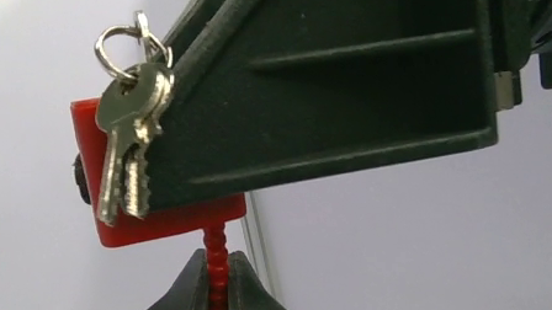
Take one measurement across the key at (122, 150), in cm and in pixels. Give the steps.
Physical size: about 3.2 cm
Opposite edges: (106, 223), (142, 64)
Size in pixels = sqrt((142 - 106)^2 + (223 - 64)^2) = 163 px
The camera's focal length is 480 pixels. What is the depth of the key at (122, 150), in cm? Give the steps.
Distance = focal length * physical size / size in pixels = 480 * 3.2 / 163 = 9.4 cm
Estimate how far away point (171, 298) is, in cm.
10.2
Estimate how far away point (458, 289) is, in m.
0.610
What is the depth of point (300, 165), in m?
0.097
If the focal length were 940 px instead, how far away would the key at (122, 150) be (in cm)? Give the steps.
Distance = focal length * physical size / size in pixels = 940 * 3.2 / 163 = 18.5 cm
